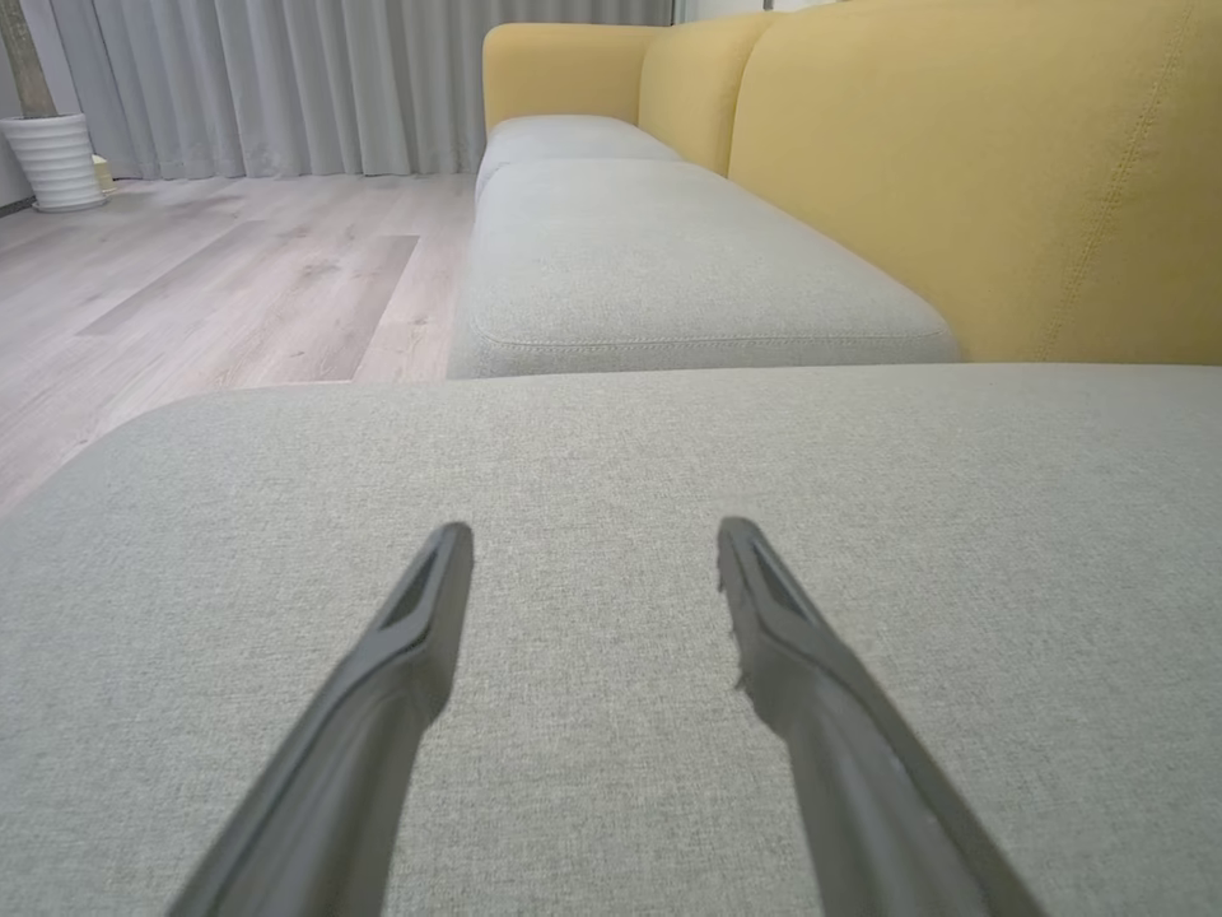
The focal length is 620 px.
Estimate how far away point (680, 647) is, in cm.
24.3
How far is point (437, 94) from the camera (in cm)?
328.2
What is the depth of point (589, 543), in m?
0.291
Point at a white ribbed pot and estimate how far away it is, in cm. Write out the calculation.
Position in the image: (50, 142)
Endpoints: (23, 169), (92, 151)
Size in the image = sqrt((92 - 23)^2 + (169 - 151)^2) = 71 px
True size ≈ 28.5 cm
Distance from the camera = focal length * true size / size in the image = 620 * 28.5 / 71 = 248.9 cm
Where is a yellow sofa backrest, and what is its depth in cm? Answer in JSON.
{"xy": [1085, 161], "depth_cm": 56.5}
